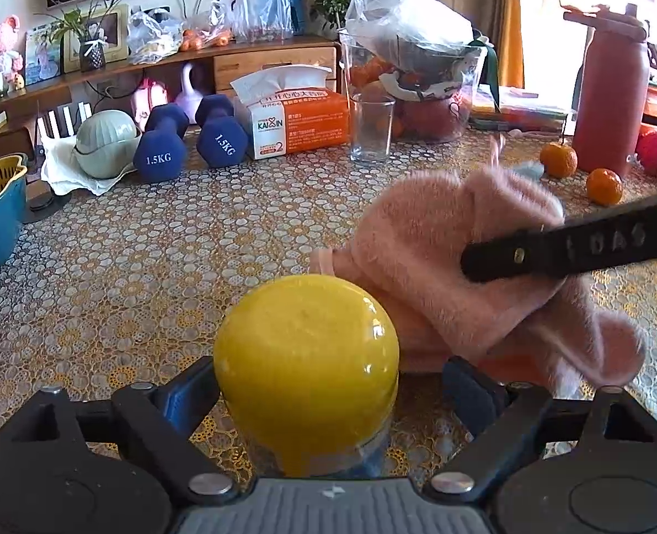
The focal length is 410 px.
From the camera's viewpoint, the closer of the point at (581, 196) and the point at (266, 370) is the point at (266, 370).
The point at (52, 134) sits 1498 mm from the camera.
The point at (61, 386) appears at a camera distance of 226 mm.
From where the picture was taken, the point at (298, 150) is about 507 mm away.
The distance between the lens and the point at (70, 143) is 454 mm.
